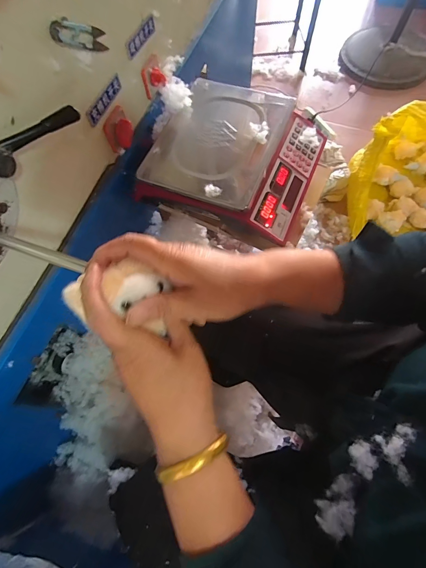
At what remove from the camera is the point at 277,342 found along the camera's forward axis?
0.44 metres

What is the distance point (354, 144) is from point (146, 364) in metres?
1.42

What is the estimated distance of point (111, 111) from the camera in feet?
1.78

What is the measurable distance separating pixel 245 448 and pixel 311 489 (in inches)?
18.47

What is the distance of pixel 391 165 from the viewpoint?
3.870ft

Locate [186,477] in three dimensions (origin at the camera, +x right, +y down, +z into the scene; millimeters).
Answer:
(-19, 141, 229)

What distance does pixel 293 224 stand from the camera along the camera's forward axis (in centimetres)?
65.2

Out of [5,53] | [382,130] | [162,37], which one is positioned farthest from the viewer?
[382,130]

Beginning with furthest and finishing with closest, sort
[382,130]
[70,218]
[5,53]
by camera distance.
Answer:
[382,130], [70,218], [5,53]

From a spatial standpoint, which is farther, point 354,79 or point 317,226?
point 354,79

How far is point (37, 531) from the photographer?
643 millimetres

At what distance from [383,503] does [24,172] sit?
0.51 m

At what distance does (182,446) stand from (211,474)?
2.9 cm

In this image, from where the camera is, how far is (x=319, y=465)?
15.55 inches

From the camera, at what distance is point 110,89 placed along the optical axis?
1.714ft

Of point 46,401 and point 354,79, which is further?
point 354,79

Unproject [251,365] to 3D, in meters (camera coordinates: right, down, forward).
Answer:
(0.055, 0.117, 0.453)

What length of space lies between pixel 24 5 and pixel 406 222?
1.20 m

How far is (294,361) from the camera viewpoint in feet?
1.40

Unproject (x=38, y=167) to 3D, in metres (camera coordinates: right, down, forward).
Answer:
(-0.244, -0.162, 0.439)

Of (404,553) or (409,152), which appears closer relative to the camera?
(404,553)

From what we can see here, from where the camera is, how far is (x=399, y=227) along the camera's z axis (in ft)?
3.59

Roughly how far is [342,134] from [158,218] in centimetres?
98.7
